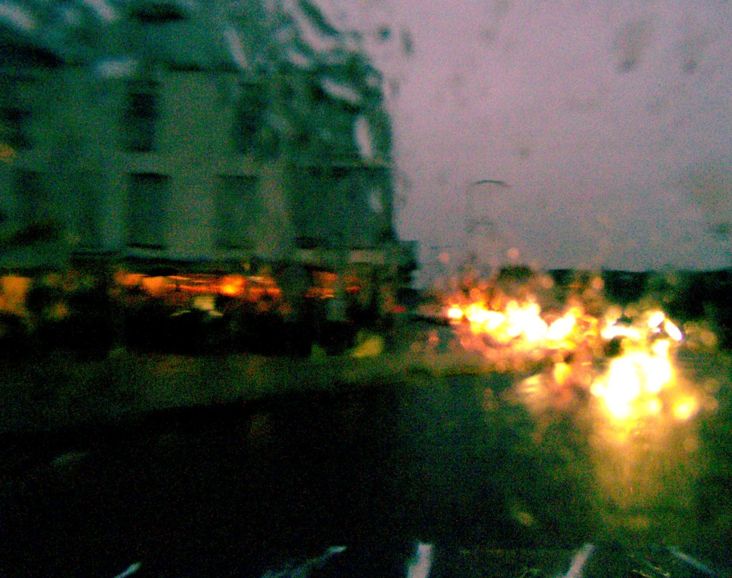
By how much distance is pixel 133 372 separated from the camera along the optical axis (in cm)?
1133

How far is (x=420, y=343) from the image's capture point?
20.3 metres

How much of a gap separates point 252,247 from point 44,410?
9.57 m

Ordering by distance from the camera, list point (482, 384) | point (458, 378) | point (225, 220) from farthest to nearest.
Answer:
point (225, 220) > point (458, 378) > point (482, 384)

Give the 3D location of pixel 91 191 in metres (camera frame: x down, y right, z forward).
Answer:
(-3.14, -8.71, 17.15)

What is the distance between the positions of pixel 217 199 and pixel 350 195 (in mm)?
4370

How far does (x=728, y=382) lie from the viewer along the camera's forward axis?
897 centimetres

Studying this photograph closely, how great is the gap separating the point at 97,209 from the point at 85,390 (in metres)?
9.90

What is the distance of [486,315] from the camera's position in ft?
179

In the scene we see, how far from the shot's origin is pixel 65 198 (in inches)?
675

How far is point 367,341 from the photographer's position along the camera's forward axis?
13487mm

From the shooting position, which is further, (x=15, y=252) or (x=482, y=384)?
(x=15, y=252)

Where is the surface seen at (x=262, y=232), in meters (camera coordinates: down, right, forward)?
(-1.86, -3.26, 16.63)

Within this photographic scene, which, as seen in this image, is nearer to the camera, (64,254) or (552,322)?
(64,254)

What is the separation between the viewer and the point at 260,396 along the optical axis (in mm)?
8414

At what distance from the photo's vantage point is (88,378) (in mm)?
10554

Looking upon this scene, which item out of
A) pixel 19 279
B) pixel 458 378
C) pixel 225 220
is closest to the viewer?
pixel 458 378

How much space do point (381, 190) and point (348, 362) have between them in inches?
259

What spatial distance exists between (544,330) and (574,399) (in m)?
25.7

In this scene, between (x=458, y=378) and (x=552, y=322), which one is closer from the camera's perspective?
(x=458, y=378)

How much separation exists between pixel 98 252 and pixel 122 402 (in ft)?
34.5

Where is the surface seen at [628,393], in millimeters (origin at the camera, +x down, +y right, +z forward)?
(1893, 4790, 8185)

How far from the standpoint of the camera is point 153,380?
9947mm
